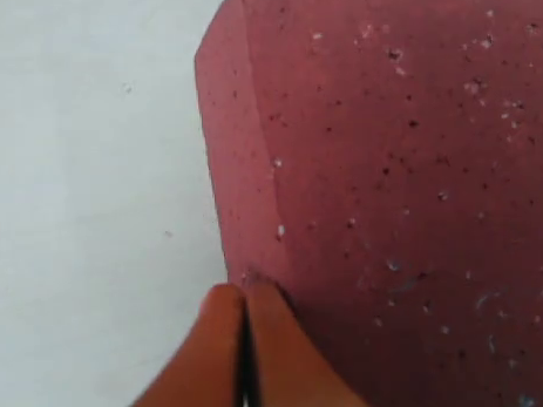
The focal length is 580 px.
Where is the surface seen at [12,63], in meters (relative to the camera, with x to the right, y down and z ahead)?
(-0.095, -0.051, 0.206)

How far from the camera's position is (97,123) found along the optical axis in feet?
0.693

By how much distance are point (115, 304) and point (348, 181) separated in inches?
4.66

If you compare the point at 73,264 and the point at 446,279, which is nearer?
the point at 446,279

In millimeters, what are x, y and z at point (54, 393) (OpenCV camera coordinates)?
(-73, 63, 194)

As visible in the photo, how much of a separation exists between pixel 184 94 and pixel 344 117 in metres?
0.116

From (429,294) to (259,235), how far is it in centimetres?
3.6

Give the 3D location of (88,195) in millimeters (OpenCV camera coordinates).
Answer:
(-66, -3, 206)

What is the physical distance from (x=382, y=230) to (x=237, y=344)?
0.040m

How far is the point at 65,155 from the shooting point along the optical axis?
0.676ft

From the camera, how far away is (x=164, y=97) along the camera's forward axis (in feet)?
0.722

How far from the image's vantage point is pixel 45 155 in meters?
0.204

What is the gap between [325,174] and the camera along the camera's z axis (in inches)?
4.61

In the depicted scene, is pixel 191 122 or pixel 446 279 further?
pixel 191 122

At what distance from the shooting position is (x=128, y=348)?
0.202 m

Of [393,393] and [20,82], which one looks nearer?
[393,393]

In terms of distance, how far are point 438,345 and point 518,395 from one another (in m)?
0.018

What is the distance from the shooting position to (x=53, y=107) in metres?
0.207

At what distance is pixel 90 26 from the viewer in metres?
0.216

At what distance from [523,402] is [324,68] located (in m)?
0.076

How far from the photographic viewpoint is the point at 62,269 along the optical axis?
200mm
